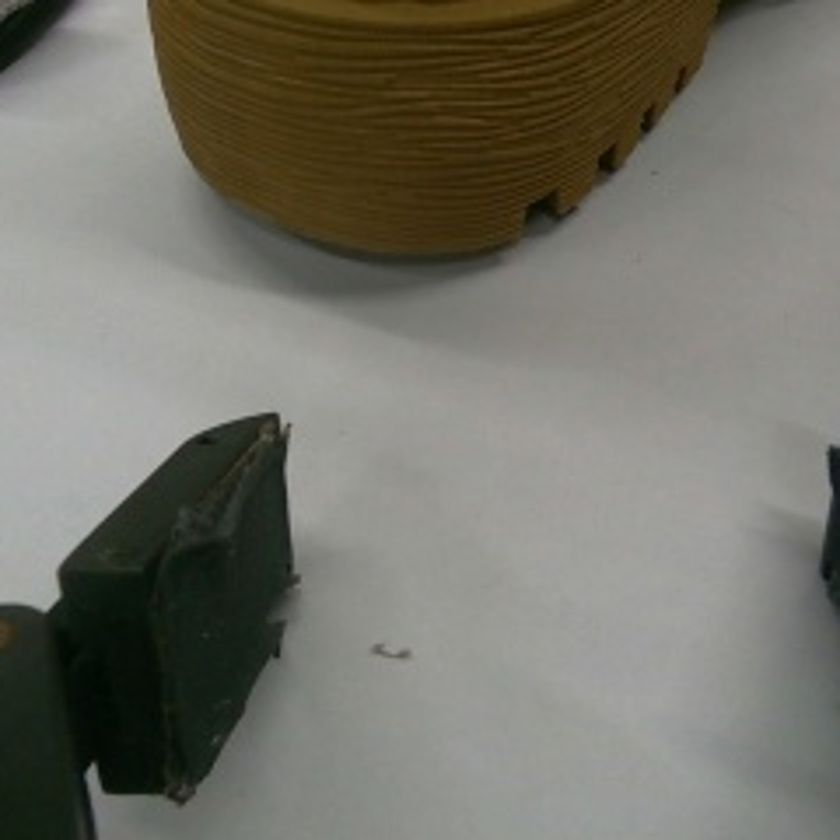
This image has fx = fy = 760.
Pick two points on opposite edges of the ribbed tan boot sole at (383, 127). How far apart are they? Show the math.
Real size ~ 9.0 cm
Opposite edges: (176, 127), (649, 127)
Apparent size = 649 - 176 = 473 px
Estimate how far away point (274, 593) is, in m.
0.089
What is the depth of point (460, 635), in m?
0.101
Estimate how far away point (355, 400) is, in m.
0.123
